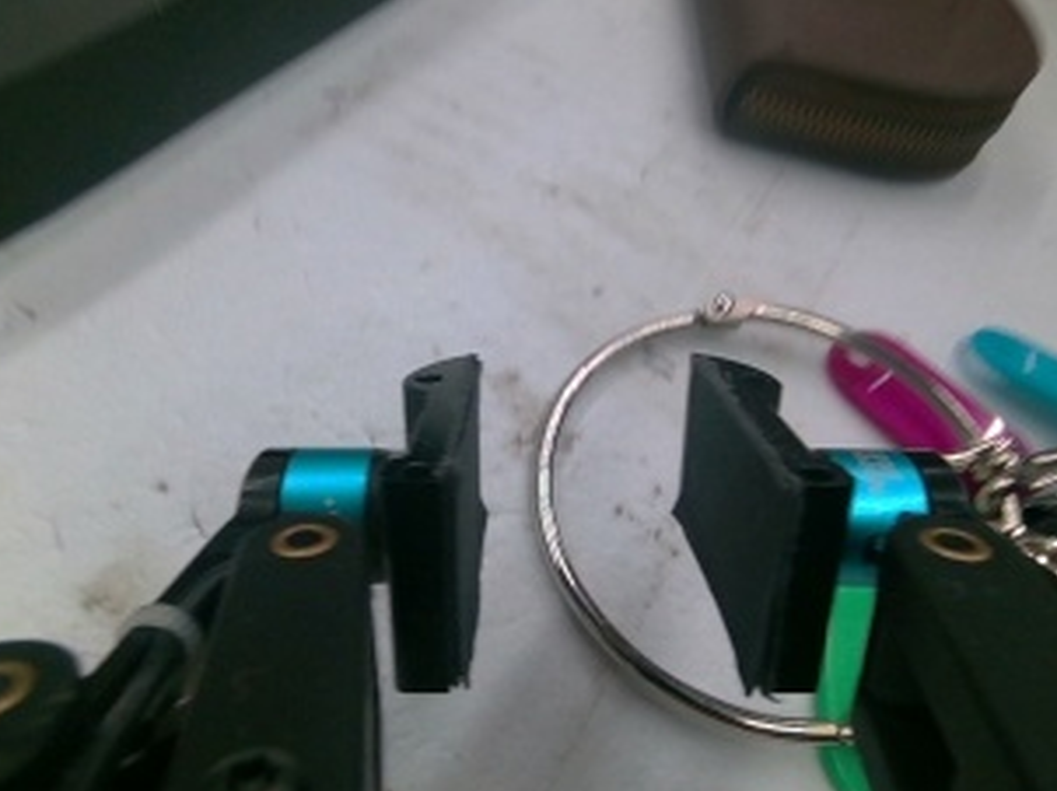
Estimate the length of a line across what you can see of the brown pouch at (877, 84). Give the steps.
Real span: about 7.7 cm
Edges: (712, 84), (1023, 84)
Span in the image = 1023 - 712 = 311 px
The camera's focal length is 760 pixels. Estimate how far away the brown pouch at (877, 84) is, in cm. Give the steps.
Distance = focal length * real span / span in the image = 760 * 7.7 / 311 = 18.8 cm
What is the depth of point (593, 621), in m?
0.124
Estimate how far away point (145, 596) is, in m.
0.117
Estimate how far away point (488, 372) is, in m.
0.149
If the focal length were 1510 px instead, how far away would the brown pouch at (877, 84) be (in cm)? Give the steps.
Distance = focal length * real span / span in the image = 1510 * 7.7 / 311 = 37.4 cm
